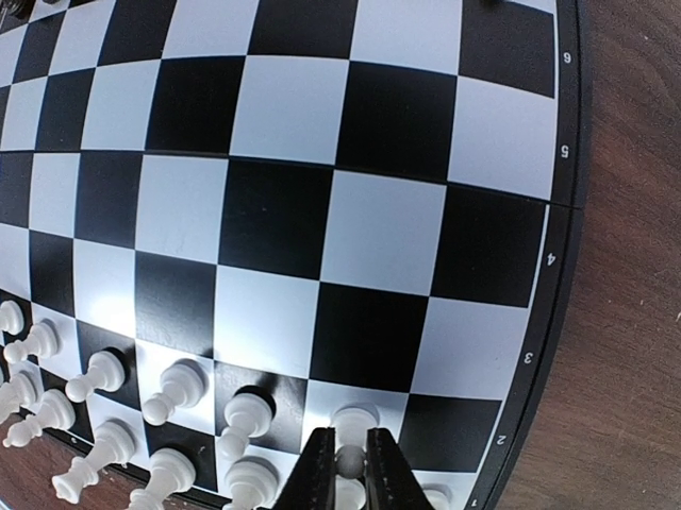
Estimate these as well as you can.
Q1. What's the left/right, up/down, in/out move that gets the jaws onto the board at (315,201) (cm)? No need to be exact. Don't use digits.
A1. left one centimetre, up six centimetres, forward three centimetres

Q2. Verify: TCP axis passes within 5 centimetres of the tiny white plastic chessman at (104,374). Yes or no?
A2. no

